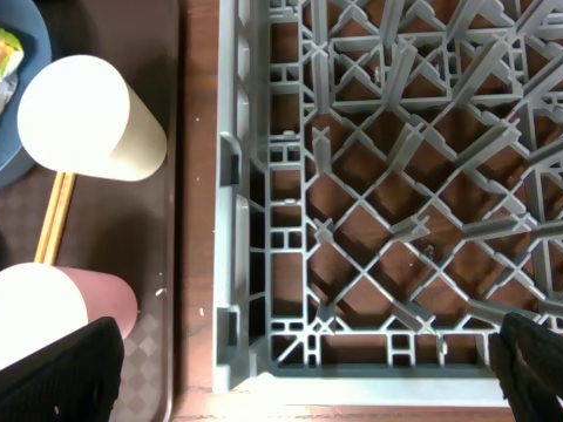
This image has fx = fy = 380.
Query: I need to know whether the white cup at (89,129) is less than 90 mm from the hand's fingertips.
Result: no
